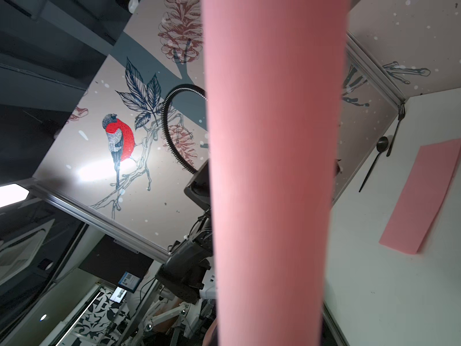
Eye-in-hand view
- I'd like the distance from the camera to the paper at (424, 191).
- Roughly 0.491 m from the viewpoint.
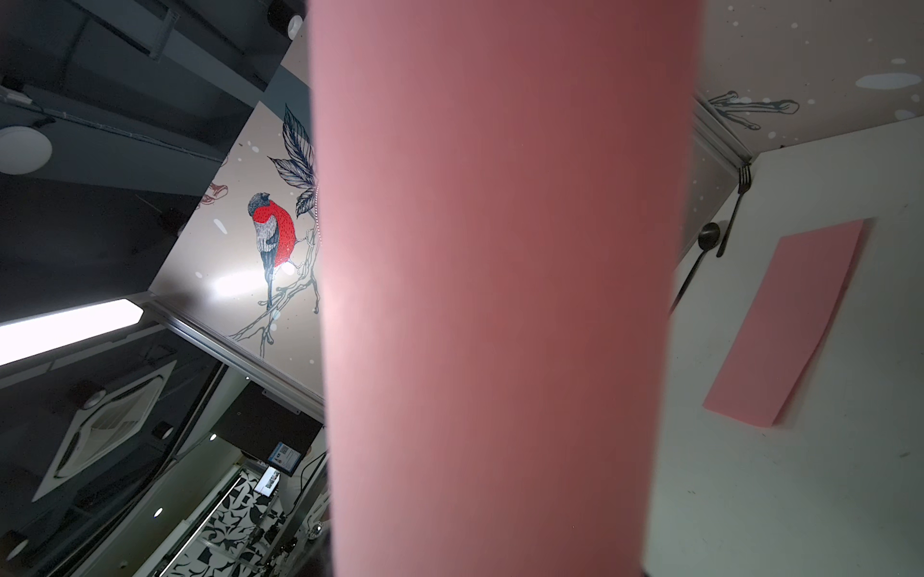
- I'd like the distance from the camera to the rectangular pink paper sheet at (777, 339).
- Roughly 0.451 m from the viewpoint.
